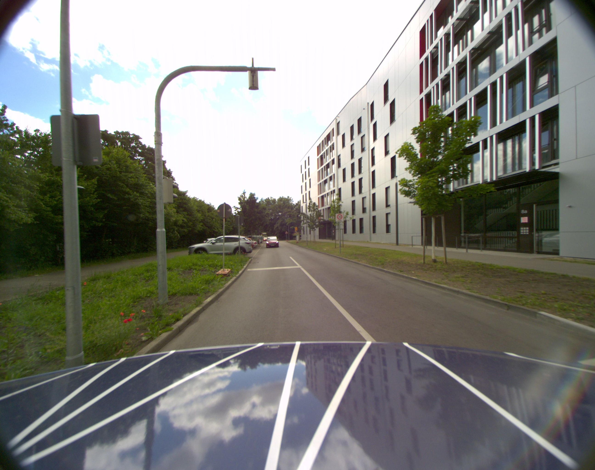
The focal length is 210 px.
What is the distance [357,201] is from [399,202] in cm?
1044

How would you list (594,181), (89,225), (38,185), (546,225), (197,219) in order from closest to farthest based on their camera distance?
(594,181) → (38,185) → (89,225) → (546,225) → (197,219)

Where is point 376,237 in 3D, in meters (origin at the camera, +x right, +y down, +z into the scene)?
(9.53, -0.01, 25.48)

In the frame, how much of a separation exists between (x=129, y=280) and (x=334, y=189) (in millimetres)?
35991

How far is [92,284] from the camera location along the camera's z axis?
716 cm

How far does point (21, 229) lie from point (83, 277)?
3.32m

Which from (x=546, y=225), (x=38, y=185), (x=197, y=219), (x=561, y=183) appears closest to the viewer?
(x=561, y=183)

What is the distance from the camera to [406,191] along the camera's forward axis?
9.14 meters

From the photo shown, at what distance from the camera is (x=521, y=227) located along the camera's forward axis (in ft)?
32.8

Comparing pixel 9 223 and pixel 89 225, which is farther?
pixel 89 225

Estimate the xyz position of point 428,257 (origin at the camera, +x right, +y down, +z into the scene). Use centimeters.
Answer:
(670, 103, 1080)

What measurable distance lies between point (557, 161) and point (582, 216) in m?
2.50

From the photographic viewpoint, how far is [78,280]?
310 inches

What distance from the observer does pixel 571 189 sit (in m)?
8.12

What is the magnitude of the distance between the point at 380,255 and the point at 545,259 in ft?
21.3

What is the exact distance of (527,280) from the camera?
574 centimetres

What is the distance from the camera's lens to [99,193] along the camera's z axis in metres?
12.4

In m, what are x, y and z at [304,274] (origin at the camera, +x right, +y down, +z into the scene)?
(0.23, 1.61, 8.98)

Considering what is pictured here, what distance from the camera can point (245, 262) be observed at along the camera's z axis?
12.4m

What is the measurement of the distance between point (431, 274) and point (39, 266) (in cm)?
1696

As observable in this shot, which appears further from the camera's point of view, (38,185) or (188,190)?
(188,190)

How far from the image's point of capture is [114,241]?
1634 centimetres

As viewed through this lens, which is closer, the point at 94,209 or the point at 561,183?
the point at 561,183
